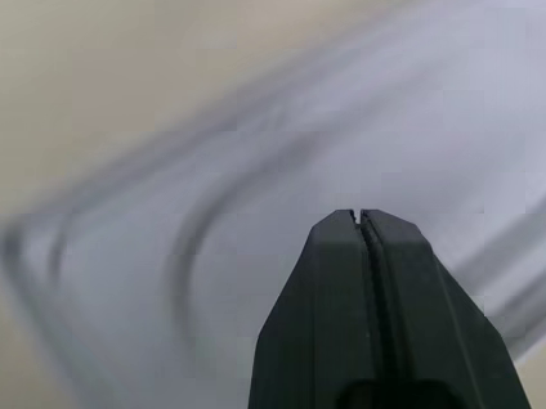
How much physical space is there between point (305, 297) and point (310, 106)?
0.086m

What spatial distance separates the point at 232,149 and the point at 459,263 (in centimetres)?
6.8

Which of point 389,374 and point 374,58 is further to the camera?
point 374,58

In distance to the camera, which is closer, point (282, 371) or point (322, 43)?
point (282, 371)

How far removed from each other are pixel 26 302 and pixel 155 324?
0.104ft

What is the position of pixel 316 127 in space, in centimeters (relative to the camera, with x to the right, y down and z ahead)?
(1.2, -2.1, 14.1)

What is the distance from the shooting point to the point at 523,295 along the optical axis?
12.9 cm

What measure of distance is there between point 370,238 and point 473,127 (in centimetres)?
8.1

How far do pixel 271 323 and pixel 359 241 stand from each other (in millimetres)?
20

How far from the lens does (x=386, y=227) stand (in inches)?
3.21

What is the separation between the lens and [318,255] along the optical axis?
0.243ft

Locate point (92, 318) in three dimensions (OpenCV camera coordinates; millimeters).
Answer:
(-43, 27, 124)

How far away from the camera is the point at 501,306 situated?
129 millimetres

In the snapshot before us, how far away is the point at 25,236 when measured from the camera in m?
0.132

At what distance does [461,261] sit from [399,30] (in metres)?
0.073

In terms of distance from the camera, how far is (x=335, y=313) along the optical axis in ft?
0.210

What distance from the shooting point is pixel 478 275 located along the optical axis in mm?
131

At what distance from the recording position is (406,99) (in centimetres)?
14.4

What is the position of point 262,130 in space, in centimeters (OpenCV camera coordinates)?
(-0.3, -2.1, 14.2)

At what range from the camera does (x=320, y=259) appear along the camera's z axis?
73mm

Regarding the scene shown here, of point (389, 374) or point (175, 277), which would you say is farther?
point (175, 277)
